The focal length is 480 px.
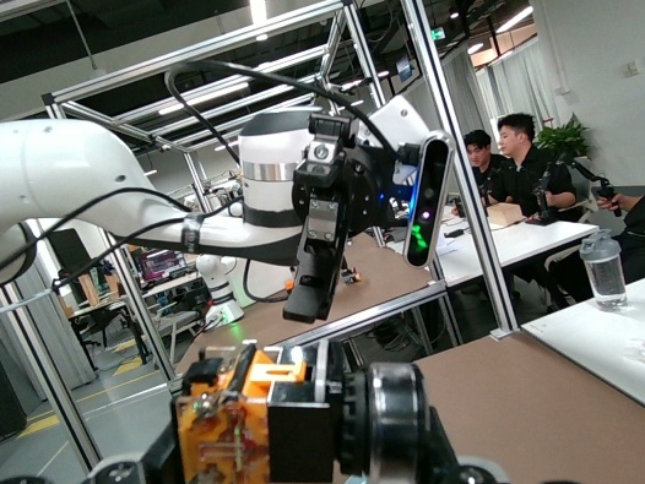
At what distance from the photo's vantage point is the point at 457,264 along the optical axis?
215.7cm

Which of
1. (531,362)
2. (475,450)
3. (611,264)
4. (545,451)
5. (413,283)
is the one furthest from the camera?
(413,283)

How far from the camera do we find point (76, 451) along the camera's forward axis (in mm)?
1260

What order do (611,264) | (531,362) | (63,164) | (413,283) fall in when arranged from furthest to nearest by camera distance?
(413,283), (611,264), (531,362), (63,164)

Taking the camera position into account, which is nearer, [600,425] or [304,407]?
[304,407]

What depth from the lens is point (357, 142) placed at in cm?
40.7

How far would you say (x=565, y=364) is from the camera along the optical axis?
3.373 ft

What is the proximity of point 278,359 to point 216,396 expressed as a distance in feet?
0.074

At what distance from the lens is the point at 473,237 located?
1256 millimetres

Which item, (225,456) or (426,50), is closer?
(225,456)

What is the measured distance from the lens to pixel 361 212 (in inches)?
16.27

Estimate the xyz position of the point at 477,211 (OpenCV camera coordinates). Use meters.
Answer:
(0.408, -0.080, 1.232)

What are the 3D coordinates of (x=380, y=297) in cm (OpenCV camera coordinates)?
(25.6, 24.2, 206.3)

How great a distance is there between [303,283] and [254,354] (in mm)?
285

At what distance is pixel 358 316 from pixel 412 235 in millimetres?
1569

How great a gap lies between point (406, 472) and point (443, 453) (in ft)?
0.044

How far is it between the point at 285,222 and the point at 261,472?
342 millimetres

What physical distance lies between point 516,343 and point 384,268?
133.2 centimetres

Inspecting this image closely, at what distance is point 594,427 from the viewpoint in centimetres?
80.2

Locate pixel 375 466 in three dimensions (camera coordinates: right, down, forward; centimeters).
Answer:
(1.5, 6.2, 12.8)

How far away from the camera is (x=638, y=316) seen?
43.73 inches

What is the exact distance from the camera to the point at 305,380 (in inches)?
5.47

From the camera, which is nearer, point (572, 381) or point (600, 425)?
point (600, 425)
